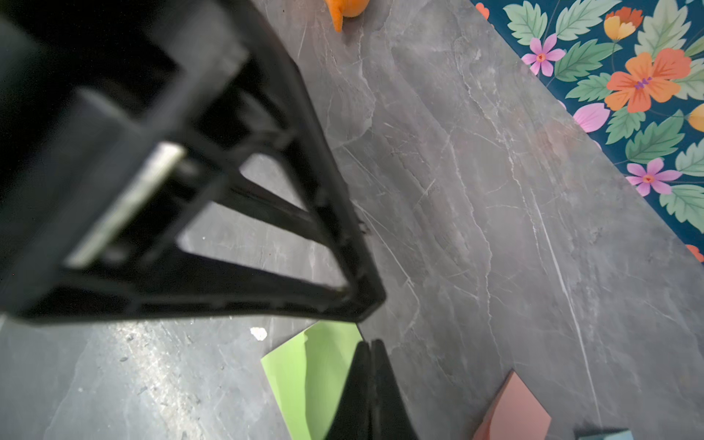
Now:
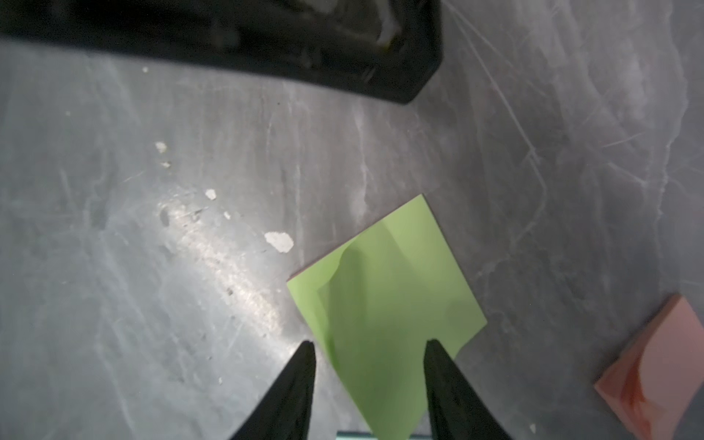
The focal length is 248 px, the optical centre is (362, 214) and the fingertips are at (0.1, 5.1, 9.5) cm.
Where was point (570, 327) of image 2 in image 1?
[445, 396]
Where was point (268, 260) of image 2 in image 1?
[250, 345]
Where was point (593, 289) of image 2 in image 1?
[457, 367]
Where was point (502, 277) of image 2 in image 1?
[396, 358]
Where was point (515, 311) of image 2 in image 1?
[407, 384]
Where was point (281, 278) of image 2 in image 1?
[256, 357]
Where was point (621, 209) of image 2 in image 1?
[466, 313]
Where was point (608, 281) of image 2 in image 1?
[466, 361]
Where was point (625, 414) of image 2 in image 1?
out of view
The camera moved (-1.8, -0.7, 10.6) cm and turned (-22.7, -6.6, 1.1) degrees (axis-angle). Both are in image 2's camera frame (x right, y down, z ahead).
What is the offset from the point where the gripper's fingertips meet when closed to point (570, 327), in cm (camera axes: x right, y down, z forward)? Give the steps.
Same point in image 1: (445, 396)
Lens distortion: small
With the camera's turn undone = (445, 396) rotated by (22.7, 6.6, -1.1) degrees = (463, 277)
Shift in x = 463 − 570 = -107 px
Pixels from centre = 463 − 362 = 101 px
Depth = (focal length × move right − pixels from centre × move ahead) ÷ shift = (248 × (-1.8) − 101 × 10.6) ÷ (-107) = (-446.4 − 1070.6) ÷ (-107) = -1517 ÷ (-107) = 14.2 cm
Right of the camera ≈ 11.9 cm
Down from the camera ≈ 6.1 cm
From the fingertips = (right, down, depth) − fingertips = (11.9, 6.1, 14.2) − (0.1, 5.1, 9.5) = (11.8, 1.0, 4.7) cm
Between the fingers? no
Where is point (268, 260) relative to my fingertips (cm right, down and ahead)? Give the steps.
Same point in image 1: (250, 345)
Lens distortion: small, but non-square pixels can throw off triangulation
Estimated depth ≈ 11.7 cm
Right of the camera ≈ -4.5 cm
Down from the camera ≈ 2.0 cm
From the fingertips = (right, down, depth) − fingertips = (-4.5, 2.0, 11.7) − (0.1, 5.1, 9.5) = (-4.6, -3.1, 2.2) cm
Between the fingers? no
